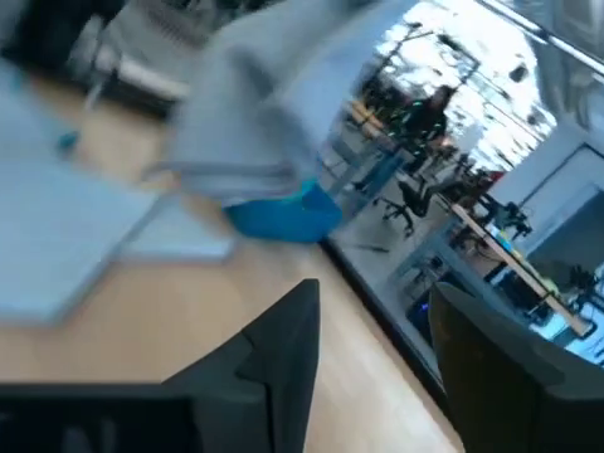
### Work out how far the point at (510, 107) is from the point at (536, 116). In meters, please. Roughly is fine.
About 0.23 m apart.

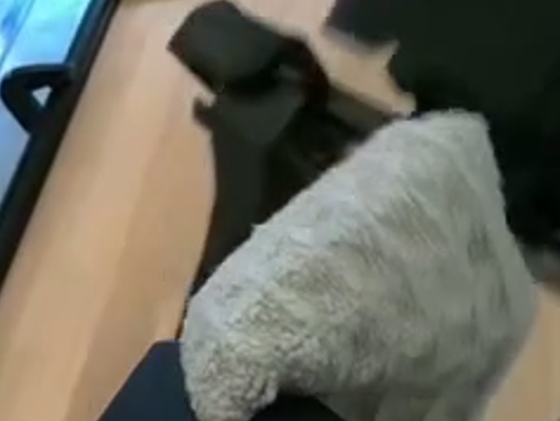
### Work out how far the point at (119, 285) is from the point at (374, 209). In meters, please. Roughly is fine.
About 0.45 m apart.

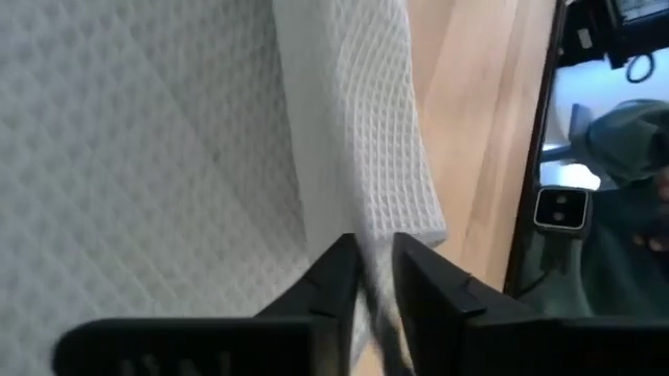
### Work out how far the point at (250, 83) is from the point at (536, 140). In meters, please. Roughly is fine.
About 0.36 m apart.

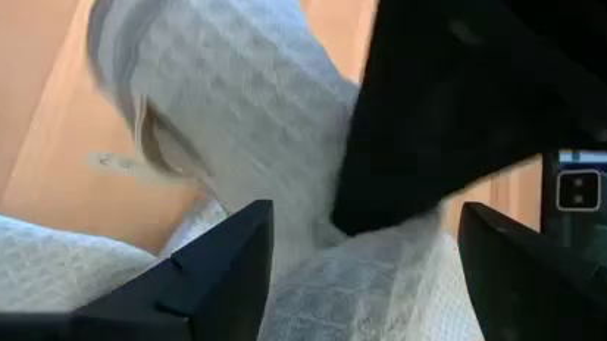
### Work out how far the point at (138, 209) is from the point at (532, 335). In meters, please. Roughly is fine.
About 0.23 m apart.

